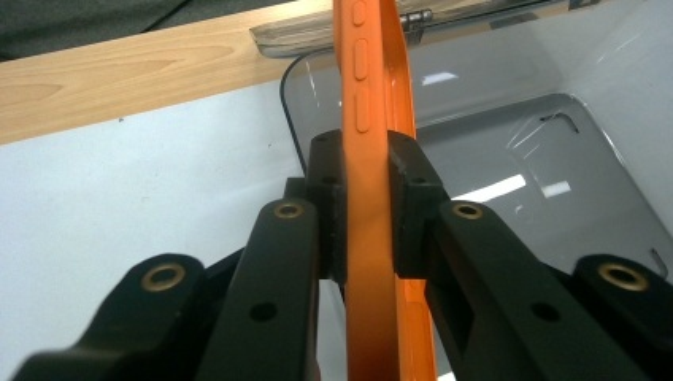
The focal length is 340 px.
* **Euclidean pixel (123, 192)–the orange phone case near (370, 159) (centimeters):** 20.1
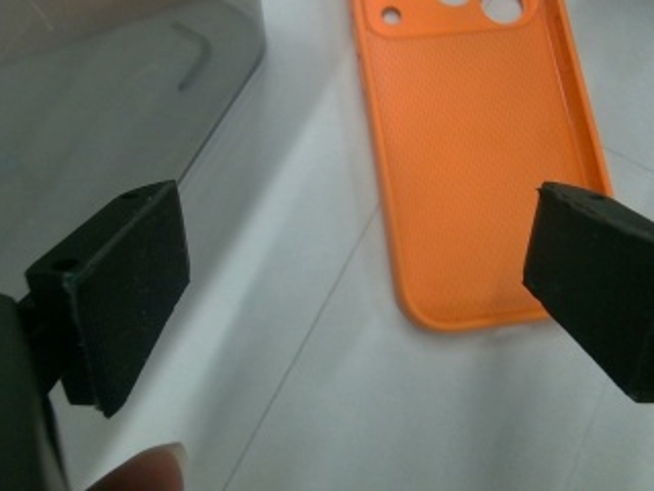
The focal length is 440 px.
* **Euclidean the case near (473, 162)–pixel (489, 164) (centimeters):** 0.6
